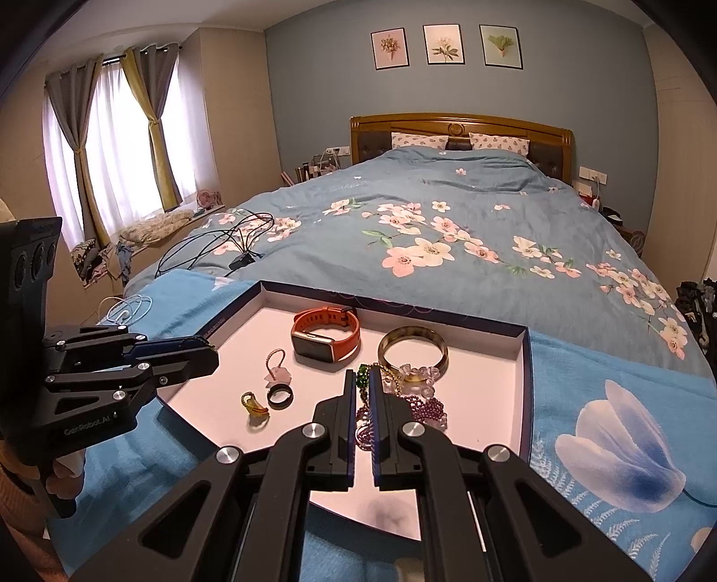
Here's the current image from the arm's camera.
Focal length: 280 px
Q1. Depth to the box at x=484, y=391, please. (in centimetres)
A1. about 20.1 cm

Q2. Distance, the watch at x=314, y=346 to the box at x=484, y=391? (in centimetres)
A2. about 14.9 cm

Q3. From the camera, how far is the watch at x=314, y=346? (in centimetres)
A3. about 23.7 cm

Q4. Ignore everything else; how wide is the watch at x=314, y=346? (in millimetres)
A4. about 62 mm

